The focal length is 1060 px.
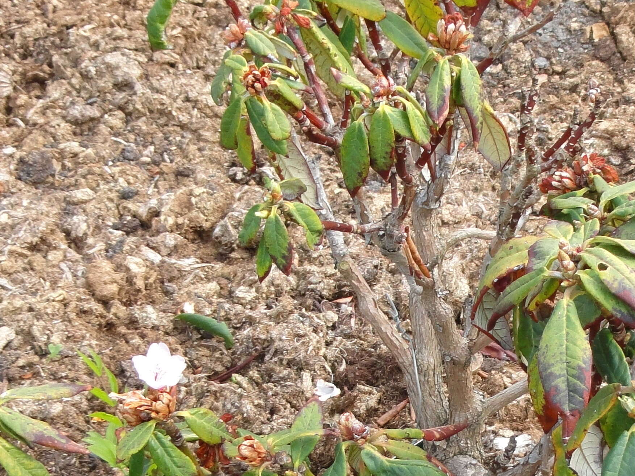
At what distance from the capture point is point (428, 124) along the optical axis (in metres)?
1.76

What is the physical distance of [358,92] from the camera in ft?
6.18

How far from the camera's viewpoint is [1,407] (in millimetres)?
1713

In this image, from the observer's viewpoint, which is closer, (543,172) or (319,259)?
(543,172)

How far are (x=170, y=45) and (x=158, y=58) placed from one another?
0.19 feet

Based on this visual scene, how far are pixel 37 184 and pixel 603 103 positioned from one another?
1722 millimetres

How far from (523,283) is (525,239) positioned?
4.3 inches

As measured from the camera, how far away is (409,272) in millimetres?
2021

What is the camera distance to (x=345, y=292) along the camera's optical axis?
3.00 metres

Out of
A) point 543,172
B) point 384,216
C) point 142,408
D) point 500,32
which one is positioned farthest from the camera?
point 500,32

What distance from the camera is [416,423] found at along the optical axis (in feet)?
7.56

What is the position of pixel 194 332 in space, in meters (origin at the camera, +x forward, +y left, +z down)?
(2.91, 0.32, 0.25)

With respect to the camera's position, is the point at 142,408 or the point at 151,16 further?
the point at 151,16

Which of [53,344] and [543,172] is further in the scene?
[53,344]

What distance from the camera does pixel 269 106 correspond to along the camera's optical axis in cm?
177

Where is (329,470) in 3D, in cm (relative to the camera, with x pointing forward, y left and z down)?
(159, -2, 35)

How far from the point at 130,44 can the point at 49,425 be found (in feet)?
6.10

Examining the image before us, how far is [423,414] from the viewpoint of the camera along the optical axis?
2221 millimetres

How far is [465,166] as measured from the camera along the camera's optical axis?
328cm

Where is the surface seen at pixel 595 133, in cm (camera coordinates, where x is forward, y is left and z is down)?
(322, -85, -32)

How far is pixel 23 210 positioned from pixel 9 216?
1.6 inches

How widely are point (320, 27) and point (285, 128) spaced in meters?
0.30

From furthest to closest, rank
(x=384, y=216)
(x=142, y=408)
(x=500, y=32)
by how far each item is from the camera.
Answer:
(x=500, y=32)
(x=384, y=216)
(x=142, y=408)
